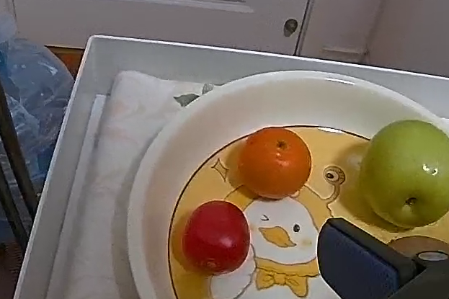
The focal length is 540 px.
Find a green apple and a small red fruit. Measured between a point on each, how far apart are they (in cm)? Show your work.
Green apple: at (410, 165), depth ≈ 22.9 cm
Small red fruit: at (214, 243), depth ≈ 22.4 cm
Gap across the image ≈ 9.9 cm
Depth gap = 22.9 − 22.4 = 0.5 cm
Total distance = √(gap across the image² + depth gap²) = √(9.9² + 0.5²) = 9.9 cm
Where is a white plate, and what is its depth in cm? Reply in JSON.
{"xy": [294, 100], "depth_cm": 29.1}
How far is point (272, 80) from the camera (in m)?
0.29
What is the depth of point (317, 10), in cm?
128.8
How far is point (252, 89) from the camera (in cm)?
28.4
